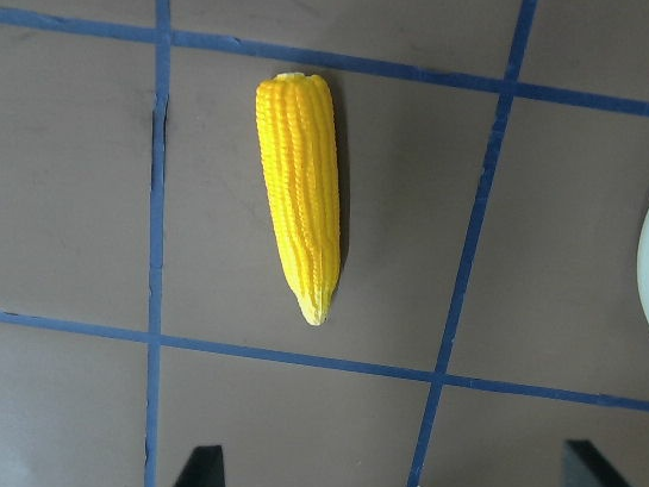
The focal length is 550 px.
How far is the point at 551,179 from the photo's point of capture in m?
0.398

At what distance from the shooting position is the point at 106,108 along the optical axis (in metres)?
0.404

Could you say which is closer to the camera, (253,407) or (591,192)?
(591,192)

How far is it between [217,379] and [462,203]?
0.828ft

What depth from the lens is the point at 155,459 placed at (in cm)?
50.6

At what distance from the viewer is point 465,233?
416 millimetres

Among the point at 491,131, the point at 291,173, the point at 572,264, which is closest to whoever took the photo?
the point at 291,173

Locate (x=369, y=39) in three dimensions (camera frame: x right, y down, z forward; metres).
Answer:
(0.031, -0.138, 0.376)

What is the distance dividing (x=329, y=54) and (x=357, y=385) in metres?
0.266

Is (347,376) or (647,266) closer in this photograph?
(647,266)

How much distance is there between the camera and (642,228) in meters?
0.404

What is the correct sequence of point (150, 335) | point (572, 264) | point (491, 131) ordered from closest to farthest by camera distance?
point (491, 131)
point (572, 264)
point (150, 335)

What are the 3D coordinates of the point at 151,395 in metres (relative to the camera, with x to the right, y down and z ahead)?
(-0.150, 0.133, 0.483)

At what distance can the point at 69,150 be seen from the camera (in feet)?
1.364

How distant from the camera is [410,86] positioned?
0.384m

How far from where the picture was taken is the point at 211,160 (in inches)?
16.19

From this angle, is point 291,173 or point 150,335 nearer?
point 291,173

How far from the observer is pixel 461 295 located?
1.421 ft

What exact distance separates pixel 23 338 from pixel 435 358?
34.7 centimetres

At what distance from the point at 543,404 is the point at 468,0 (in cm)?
32.7

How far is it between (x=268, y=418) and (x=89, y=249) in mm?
206

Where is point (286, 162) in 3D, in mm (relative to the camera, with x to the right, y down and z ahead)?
(-25, -53, 361)

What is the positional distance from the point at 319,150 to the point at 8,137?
23.5 cm
